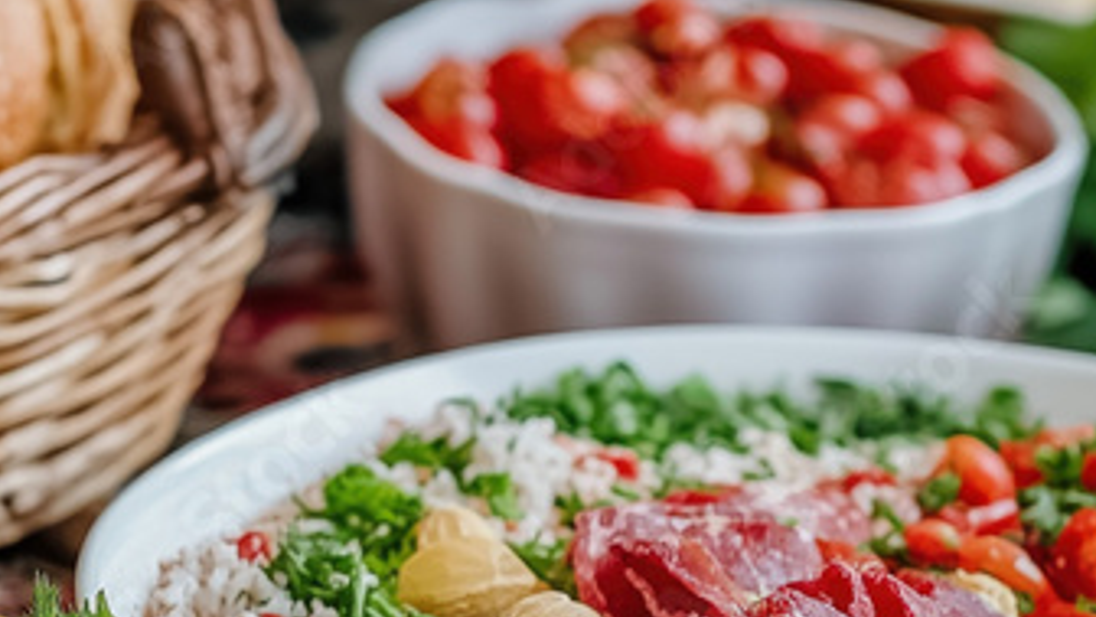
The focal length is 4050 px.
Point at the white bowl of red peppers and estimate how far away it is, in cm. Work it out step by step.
Position in the image: (702, 161)
Opposite edges: (350, 148), (1074, 181)
Apparent size = √((1074 − 350)² + (181 − 148)²) = 725 px
Physical size ≈ 18.4 cm
Depth = focal length × physical size / apparent size = 4050 × 18.4 / 725 = 102.8 cm
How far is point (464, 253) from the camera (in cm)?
101.6
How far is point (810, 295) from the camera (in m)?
1.01
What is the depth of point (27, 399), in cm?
90.1
